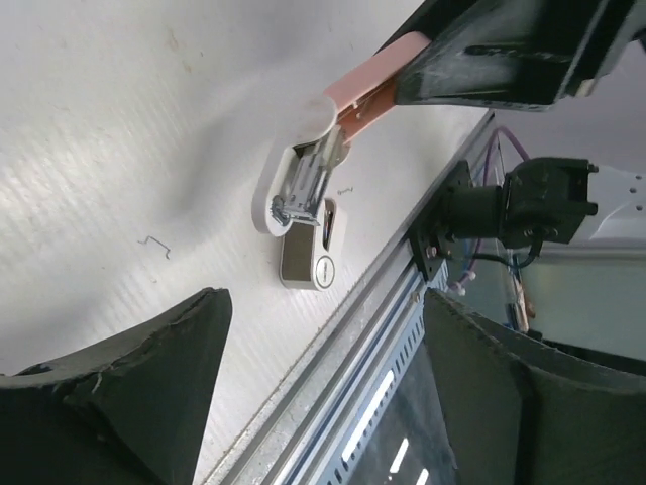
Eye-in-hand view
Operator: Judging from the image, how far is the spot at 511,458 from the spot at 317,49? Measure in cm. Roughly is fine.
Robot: 28 centimetres.
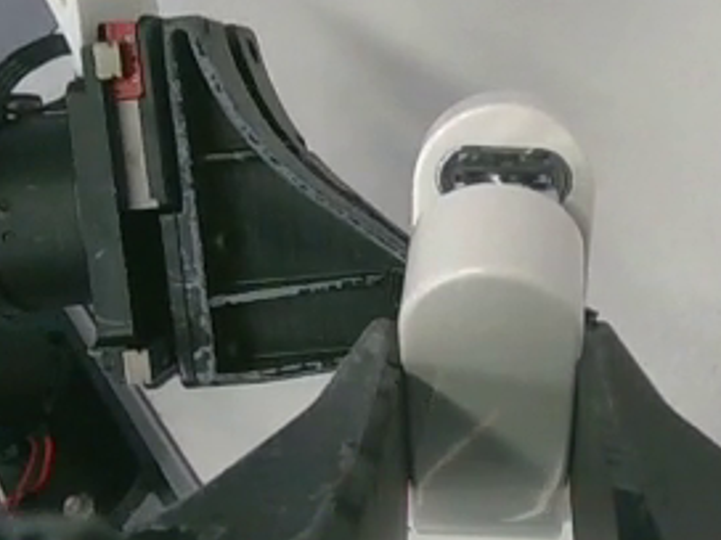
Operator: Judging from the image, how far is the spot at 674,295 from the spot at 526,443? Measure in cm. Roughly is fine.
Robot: 24 centimetres.
